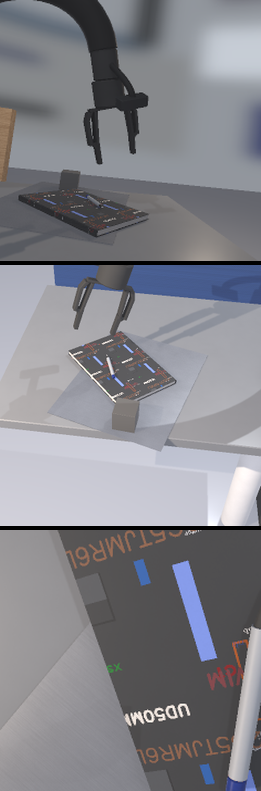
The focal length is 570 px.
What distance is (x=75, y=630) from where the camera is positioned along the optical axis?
261 millimetres

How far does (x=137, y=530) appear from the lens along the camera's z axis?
224 mm

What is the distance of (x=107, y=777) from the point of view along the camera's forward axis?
28.6 cm

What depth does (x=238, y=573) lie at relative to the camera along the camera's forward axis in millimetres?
222
